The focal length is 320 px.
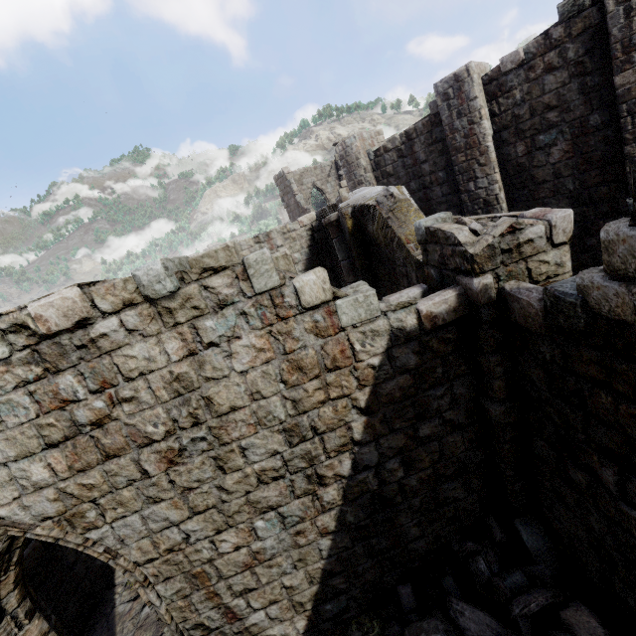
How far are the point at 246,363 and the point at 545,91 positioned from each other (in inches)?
445

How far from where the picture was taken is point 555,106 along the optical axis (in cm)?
900

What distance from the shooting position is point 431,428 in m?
4.66

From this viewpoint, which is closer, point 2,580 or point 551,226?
point 551,226

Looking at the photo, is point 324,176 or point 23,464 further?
point 324,176

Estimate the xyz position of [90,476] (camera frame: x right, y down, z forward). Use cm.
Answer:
(-285, 199, 399)

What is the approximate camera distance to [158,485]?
4.18m

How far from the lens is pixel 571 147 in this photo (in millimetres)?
9117

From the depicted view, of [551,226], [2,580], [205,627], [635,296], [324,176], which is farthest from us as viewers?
[324,176]

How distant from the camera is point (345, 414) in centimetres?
438

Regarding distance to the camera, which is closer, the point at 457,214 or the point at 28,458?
the point at 28,458

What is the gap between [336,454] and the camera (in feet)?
14.8

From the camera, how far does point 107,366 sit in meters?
3.79

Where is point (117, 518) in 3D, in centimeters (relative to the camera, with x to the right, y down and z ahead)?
(-265, 265, 421)

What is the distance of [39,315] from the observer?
3.47m

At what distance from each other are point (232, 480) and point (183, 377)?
5.33 ft

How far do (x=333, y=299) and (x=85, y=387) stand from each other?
315cm

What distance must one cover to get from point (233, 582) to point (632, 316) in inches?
234

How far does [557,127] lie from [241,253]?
1103cm

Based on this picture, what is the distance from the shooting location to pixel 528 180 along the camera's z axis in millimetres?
10172

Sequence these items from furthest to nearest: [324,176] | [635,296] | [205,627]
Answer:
[324,176]
[205,627]
[635,296]

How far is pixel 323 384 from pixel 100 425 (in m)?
2.78

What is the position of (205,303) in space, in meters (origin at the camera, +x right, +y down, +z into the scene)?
(-1.36, -0.17, 3.82)
